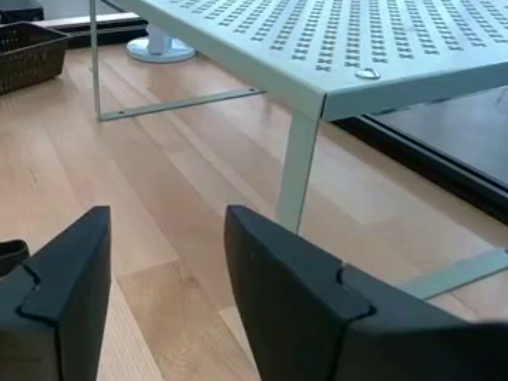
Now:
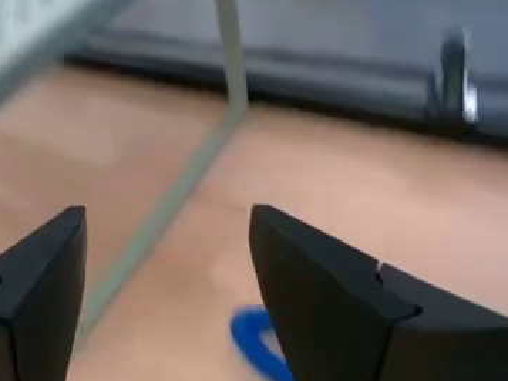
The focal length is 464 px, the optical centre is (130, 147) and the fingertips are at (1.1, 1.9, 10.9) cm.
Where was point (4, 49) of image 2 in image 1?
[428, 65]
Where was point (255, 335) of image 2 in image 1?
out of view
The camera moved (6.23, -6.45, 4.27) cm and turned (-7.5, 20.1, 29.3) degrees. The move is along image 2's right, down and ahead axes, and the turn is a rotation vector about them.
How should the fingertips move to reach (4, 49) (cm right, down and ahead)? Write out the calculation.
In image 1: (428, 65)
Lens distortion: small
Corrected for the turn = (428, 65) rotated by (7.5, -20.1, -29.3) degrees = (165, -71)
Shift in x = 165 - 4 = 161 px
Pixels from centre = 165 - 130 = 35 px
Depth = (focal length × move right - pixels from centre × move ahead) / shift = (464 × 6.23 - 35 × 4.27) / 161 = (2890.72 - 149.45) / 161 = 2741.27 / 161 = 17.0 cm
Right of the camera = (x - centre x) × depth / focal length = (4 - 130) × 17.0 / 464 = -4.6 cm
Down from the camera = (y - centre y) × depth / focal length = (49 - 147) × 17.0 / 464 = -3.6 cm
From the fingertips = (right, down, depth) - fingertips = (-4.6, -3.6, 17.0) - (1.1, 1.9, 10.9) = (-5.7, -5.5, 6.1) cm
Would closing now pinch that exact spot? no
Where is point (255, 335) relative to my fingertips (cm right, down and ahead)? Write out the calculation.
In image 1: out of view, so can't triangulate
Depth ≈ 22.3 cm
Right of the camera = (x - centre x) × depth / focal length = (255 - 130) × 22.3 / 464 = 6.0 cm
Down from the camera = (y - centre y) × depth / focal length = (335 - 147) × 22.3 / 464 = 9.0 cm
From the fingertips = (right, down, depth) - fingertips = (6.0, 9.0, 22.3) - (1.1, 1.9, 10.9) = (4.9, 7.1, 11.4) cm
Would closing now pinch that exact spot? no
